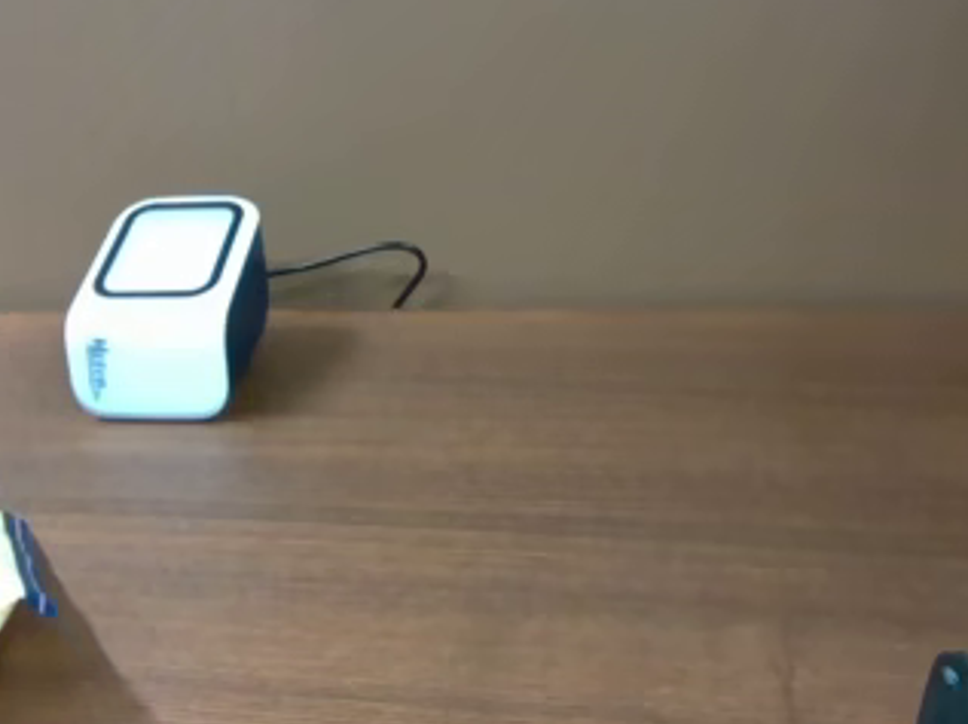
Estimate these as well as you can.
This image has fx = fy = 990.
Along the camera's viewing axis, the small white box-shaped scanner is 20.2 inches out.
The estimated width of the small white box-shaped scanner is 4.1 inches.
